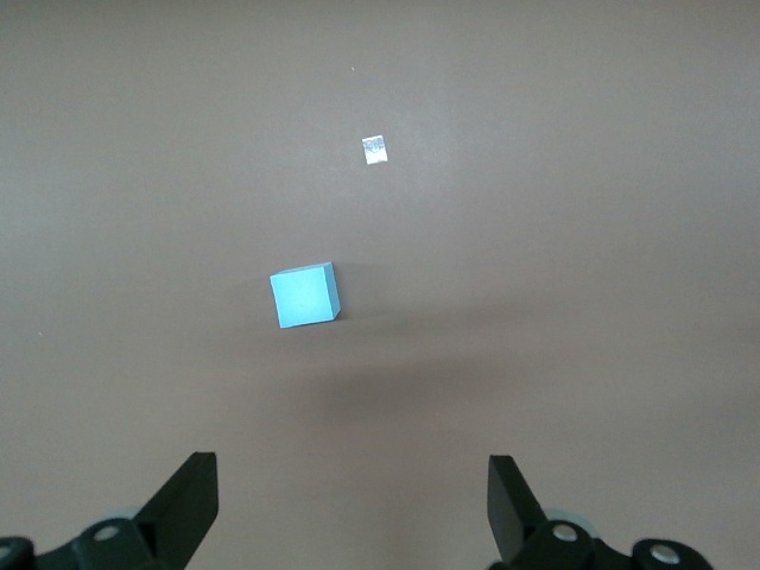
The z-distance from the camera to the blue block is 0.50 m.
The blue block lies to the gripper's left.
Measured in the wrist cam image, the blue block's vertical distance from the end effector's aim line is 0.03 m up.
